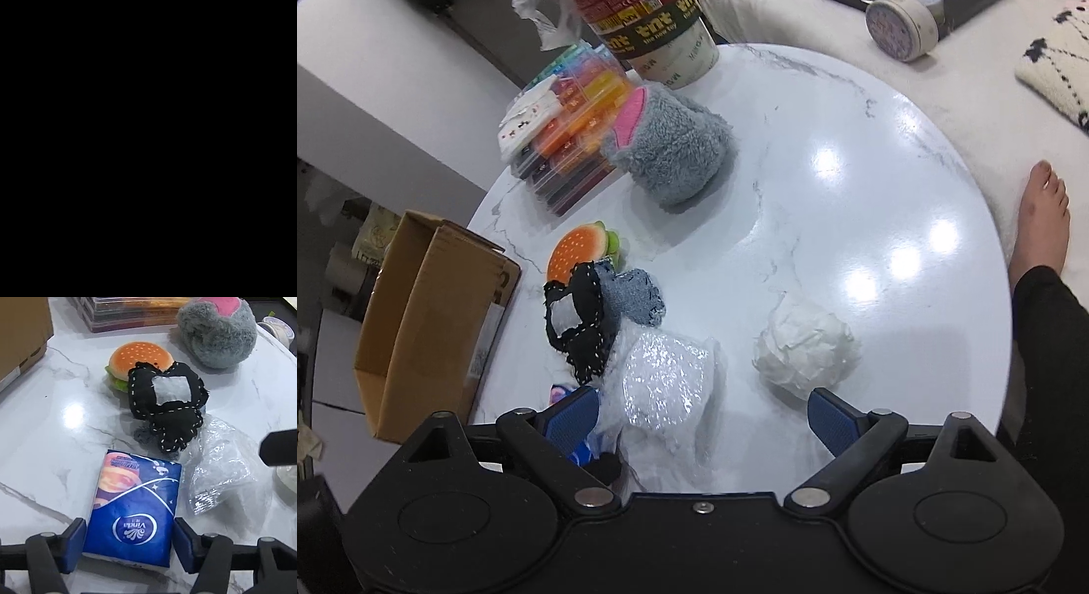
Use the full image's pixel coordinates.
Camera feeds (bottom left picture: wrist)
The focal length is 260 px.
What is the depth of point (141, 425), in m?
0.209
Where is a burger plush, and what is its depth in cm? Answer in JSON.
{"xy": [136, 352], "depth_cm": 20.8}
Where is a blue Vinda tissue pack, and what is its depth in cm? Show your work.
Location: (132, 507)
Edges: (93, 502), (174, 515)
Size in the image = sqrt((174 - 93)^2 + (515 - 502)^2) = 82 px
Actual size: about 4.7 cm
Distance = focal length * actual size / size in the image = 260 * 4.7 / 82 = 14.9 cm
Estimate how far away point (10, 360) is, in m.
0.183
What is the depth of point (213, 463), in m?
0.166
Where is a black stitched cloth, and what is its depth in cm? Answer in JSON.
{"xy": [167, 402], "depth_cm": 16.7}
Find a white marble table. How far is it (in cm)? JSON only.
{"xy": [10, 445], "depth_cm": 18.7}
